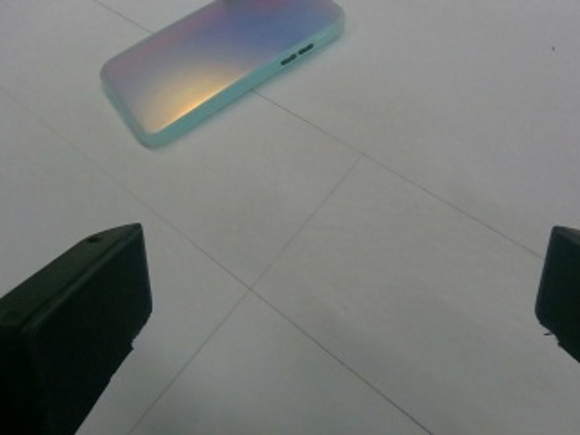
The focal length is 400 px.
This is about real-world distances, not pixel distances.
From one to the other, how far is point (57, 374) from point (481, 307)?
0.538 feet

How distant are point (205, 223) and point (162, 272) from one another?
32mm

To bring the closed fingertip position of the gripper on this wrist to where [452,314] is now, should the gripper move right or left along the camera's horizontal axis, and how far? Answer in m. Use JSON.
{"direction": "right", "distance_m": 0.059}

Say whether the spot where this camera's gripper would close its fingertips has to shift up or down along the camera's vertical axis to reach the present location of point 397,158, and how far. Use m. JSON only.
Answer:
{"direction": "up", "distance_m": 0.038}

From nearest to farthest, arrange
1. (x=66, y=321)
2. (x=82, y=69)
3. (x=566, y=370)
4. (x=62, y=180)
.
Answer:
(x=66, y=321) → (x=566, y=370) → (x=62, y=180) → (x=82, y=69)

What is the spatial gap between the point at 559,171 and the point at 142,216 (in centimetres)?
21.7

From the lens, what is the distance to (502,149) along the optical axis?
0.20 m

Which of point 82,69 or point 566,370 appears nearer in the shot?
point 566,370

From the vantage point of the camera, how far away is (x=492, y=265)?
0.18 meters

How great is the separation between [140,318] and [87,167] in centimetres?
17.3

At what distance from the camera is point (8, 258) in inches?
8.35

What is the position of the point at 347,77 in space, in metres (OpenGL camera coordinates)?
(0.034, 0.084, -0.235)

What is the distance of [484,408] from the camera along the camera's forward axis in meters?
0.15

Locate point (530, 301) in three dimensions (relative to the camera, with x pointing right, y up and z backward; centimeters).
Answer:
(10.7, -3.7, -17.0)

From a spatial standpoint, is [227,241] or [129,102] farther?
[129,102]

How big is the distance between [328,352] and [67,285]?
0.13 meters

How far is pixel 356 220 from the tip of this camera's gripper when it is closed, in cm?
8.7

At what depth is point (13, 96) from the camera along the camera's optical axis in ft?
0.86

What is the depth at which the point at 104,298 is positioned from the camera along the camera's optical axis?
0.245 ft

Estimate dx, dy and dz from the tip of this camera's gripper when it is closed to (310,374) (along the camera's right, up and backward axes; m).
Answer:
(-0.004, -0.061, -0.058)

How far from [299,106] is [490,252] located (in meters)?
0.13

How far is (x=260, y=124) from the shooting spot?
0.750 ft

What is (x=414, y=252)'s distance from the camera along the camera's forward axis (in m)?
0.19

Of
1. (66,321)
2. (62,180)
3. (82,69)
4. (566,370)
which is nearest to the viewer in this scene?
(66,321)

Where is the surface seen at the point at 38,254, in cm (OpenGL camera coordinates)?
(-13.1, -2.0, -21.1)

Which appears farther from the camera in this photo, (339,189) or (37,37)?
(37,37)

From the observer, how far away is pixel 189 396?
17.2 centimetres
